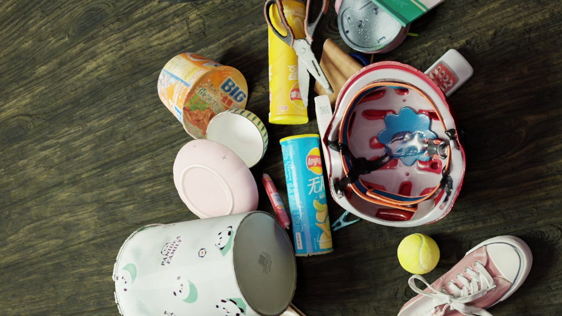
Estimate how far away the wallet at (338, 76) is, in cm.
83.4
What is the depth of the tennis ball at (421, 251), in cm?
78.6
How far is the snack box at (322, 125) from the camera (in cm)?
84.2
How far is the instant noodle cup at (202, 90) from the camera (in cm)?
94.2
